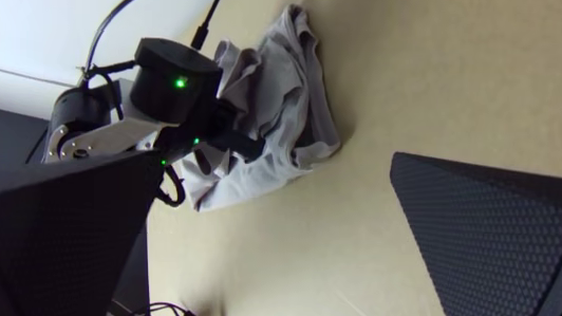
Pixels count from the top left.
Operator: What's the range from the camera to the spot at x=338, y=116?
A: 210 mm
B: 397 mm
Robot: B: 397 mm
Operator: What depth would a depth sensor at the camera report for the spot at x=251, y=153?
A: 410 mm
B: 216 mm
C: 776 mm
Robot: A: 410 mm
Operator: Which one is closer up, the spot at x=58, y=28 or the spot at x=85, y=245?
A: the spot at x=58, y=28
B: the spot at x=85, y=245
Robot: B: the spot at x=85, y=245
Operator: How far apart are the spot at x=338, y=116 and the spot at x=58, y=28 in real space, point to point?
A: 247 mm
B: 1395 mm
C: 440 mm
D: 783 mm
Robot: D: 783 mm
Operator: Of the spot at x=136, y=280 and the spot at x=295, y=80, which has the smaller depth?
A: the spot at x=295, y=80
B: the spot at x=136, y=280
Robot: A: the spot at x=295, y=80
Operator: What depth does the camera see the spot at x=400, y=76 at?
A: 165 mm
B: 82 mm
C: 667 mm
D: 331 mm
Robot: D: 331 mm
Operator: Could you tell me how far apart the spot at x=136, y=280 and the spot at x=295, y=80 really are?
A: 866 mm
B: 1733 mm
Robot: B: 1733 mm
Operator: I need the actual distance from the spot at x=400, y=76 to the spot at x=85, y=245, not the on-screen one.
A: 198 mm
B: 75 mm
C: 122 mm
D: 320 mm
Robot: D: 320 mm
